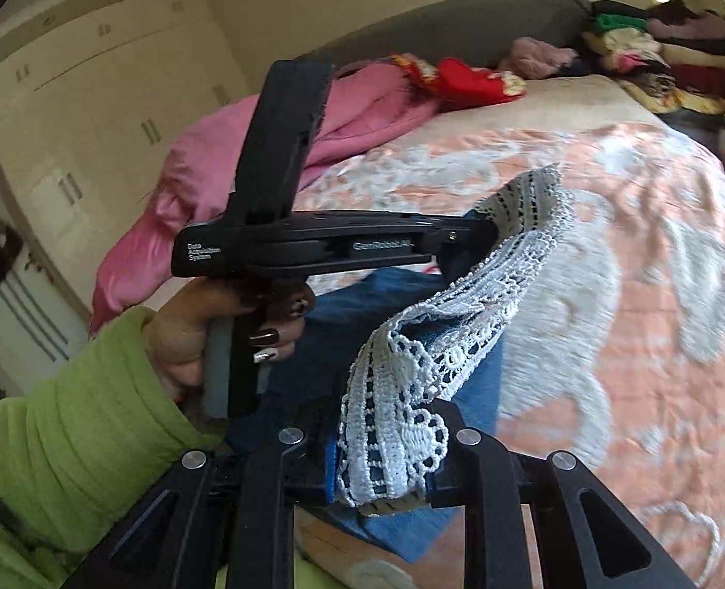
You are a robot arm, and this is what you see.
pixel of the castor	Castor not visible.
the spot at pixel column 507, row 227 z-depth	170 millimeters.
